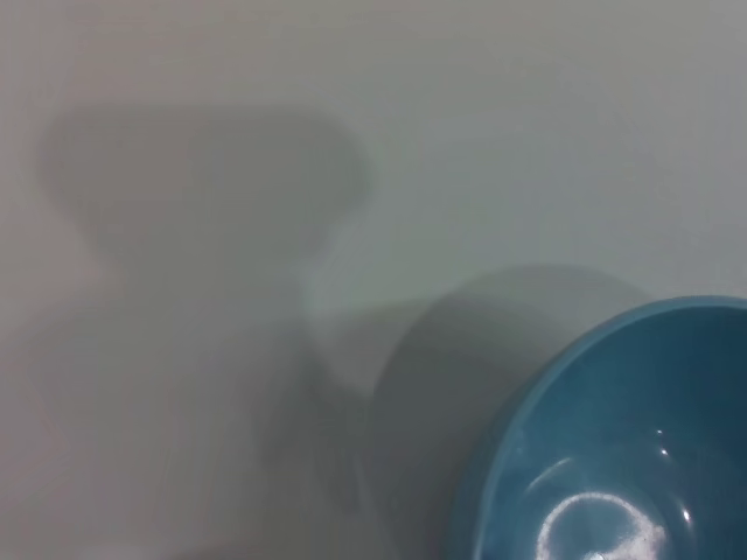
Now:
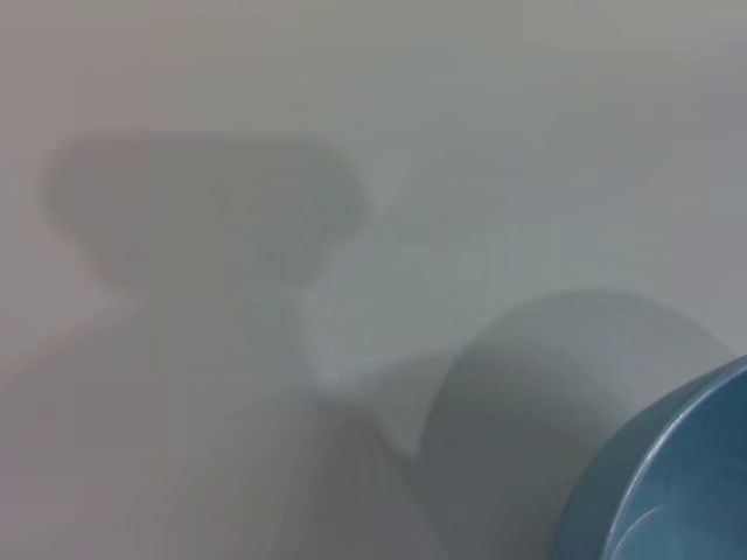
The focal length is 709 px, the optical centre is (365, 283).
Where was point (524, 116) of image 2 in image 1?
[609, 70]
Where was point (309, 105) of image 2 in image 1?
[403, 33]
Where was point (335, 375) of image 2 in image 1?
[407, 296]
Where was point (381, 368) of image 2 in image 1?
[451, 295]
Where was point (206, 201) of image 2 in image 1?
[297, 112]
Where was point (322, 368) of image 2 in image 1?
[396, 288]
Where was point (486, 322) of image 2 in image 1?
[556, 265]
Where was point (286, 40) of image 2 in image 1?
out of view
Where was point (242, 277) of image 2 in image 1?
[325, 190]
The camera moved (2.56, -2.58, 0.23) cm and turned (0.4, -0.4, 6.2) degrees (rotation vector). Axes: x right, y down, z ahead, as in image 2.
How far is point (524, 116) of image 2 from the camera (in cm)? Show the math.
In image 1: (609, 70)
Lens distortion: small
With the camera's turn undone = (609, 70) rotated by (-0.4, 0.4, -6.2) degrees = (590, 50)
Shift in x = 590 - 524 = 66 px
Pixels from centre = 590 - 365 = 225 px
Depth = (focal length · move right - pixels from centre · move ahead) / shift = (709 · 2.56 - 225 · 0.23) / 66 = (1815.04 - 51.75) / 66 = 1763.29 / 66 = 26.7 cm
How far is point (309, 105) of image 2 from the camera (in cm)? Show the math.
In image 1: (403, 33)
Lens distortion: small
With the camera's turn undone = (403, 33) rotated by (-0.4, 0.4, -6.2) degrees = (381, 36)
Shift in x = 381 - 309 = 72 px
Pixels from centre = 381 - 365 = 16 px
Depth = (focal length · move right - pixels from centre · move ahead) / shift = (709 · 2.56 - 16 · 0.23) / 72 = (1815.04 - 3.68) / 72 = 1811.36 / 72 = 25.2 cm
